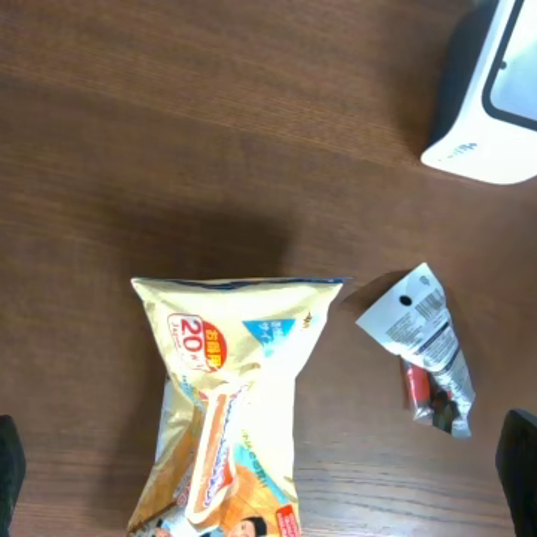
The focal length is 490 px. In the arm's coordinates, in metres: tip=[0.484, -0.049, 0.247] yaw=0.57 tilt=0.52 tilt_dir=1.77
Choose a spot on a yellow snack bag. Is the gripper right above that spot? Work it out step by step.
Yellow snack bag: at (237, 327)
Spot straight below the gripper: (195, 336)
Offset right in the image ≈ 0.026 m
Offset up in the image ≈ 0.005 m
Image right, in the arm's axes = (cos(yaw), sin(yaw)) = (cos(0.57), sin(0.57)) = (0.842, 0.540)
Image up, in the arm's axes = (-sin(yaw), cos(yaw)) = (-0.540, 0.842)
Move = offset right · image right + offset up · image up = 0.026 · (0.842, 0.540) + 0.005 · (-0.540, 0.842) = (0.019, 0.018) m
Goal = tip + move = (0.484, -0.049) + (0.019, 0.018) = (0.503, -0.031) m
Distance to move = √(0.019² + 0.018²) = 0.026 m
Lined up (within 0.02 m)? 0.026 ≥ 0.02, so no
